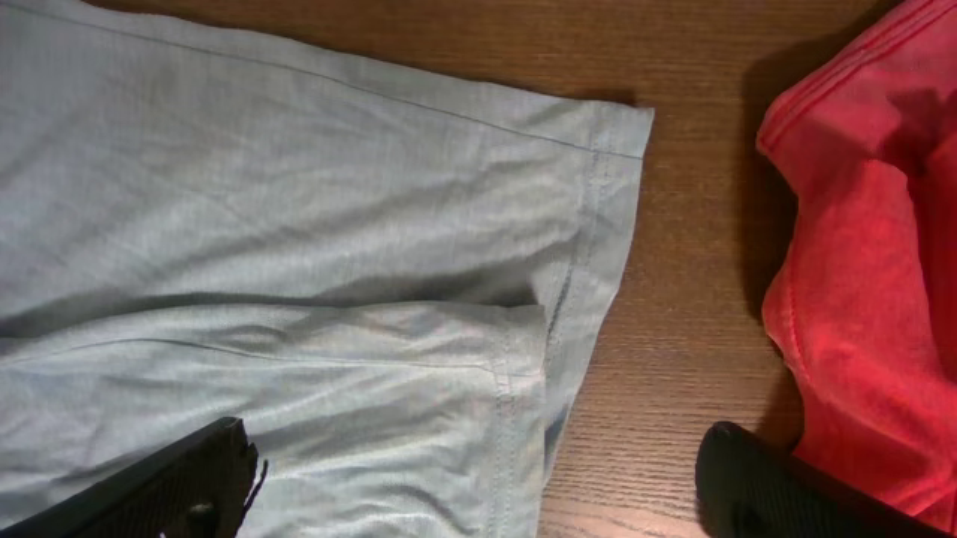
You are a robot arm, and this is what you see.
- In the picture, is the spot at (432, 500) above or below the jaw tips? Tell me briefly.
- In the picture, the spot at (432, 500) is below the jaw tips.
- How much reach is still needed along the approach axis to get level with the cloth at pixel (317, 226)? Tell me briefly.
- 12 cm along the approach axis.
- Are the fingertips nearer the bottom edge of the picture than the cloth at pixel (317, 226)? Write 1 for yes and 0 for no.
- 1.
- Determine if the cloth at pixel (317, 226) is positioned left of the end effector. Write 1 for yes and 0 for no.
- 1
